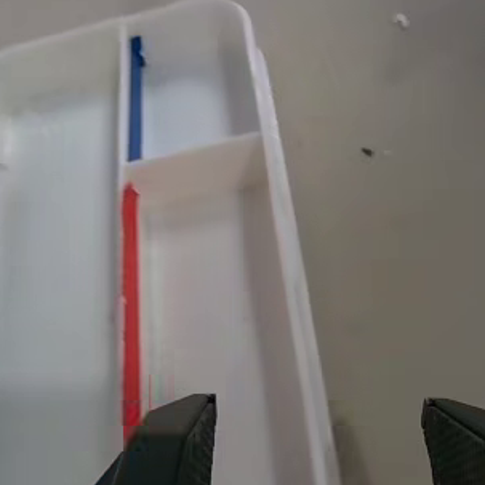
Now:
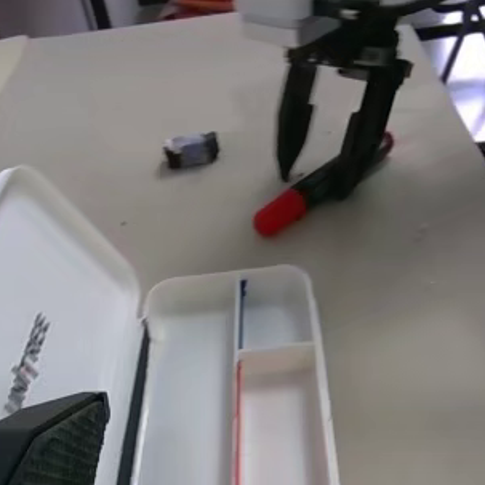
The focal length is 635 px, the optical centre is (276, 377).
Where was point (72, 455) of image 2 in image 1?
on the gripper
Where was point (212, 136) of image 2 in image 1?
out of view
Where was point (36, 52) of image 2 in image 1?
out of view
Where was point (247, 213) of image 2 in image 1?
out of view
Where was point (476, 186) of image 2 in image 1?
out of view
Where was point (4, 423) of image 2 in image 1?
on the gripper
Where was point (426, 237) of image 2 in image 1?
out of view
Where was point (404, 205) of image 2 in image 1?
out of view
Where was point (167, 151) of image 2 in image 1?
out of view
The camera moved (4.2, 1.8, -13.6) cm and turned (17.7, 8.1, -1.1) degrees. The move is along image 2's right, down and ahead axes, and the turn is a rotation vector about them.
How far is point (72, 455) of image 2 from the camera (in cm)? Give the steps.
Match in image 1: it moves with the camera, so can't triangulate
Estimated depth ≈ 8.6 cm
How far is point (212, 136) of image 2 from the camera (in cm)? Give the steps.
Match in image 1: out of view, so can't triangulate
Estimated depth ≈ 43.4 cm
